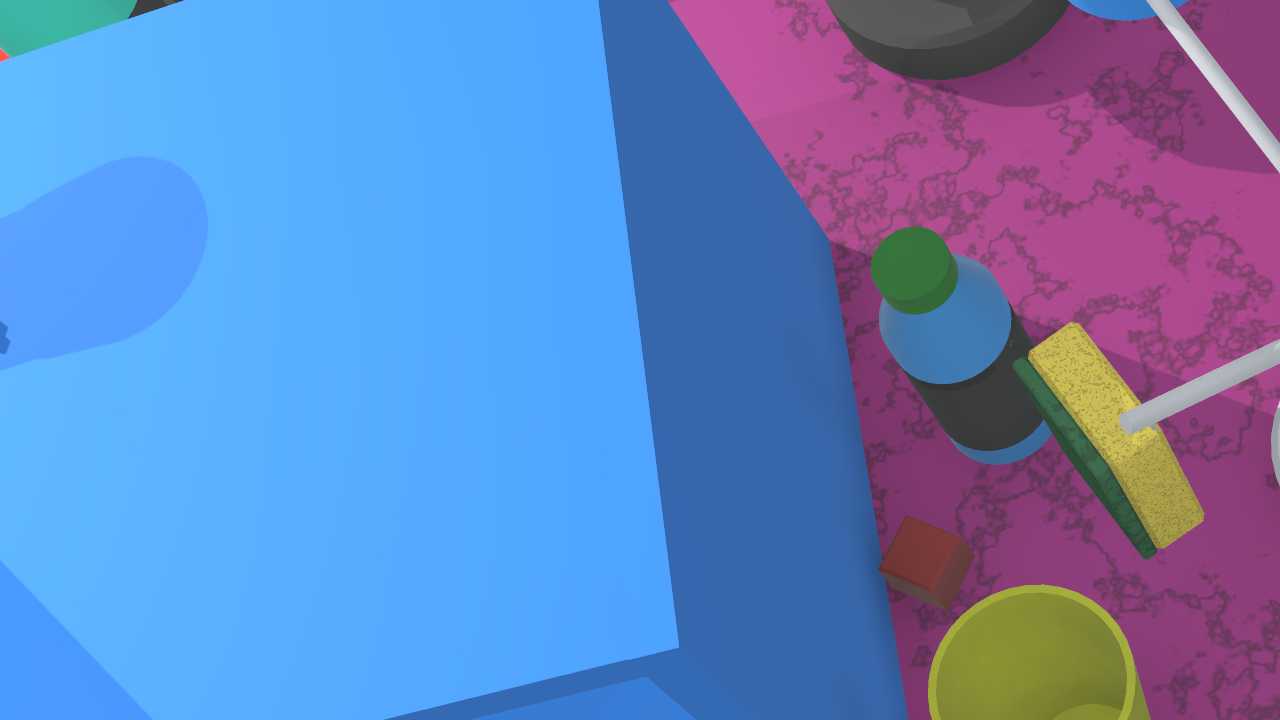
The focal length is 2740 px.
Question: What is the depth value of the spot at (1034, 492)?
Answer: approx. 110.5 centimeters

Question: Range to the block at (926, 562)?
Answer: approx. 108.2 centimeters

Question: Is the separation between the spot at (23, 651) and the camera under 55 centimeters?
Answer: no

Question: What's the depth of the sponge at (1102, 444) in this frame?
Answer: approx. 93.9 centimeters

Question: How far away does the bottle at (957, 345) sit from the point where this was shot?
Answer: approx. 102.6 centimeters

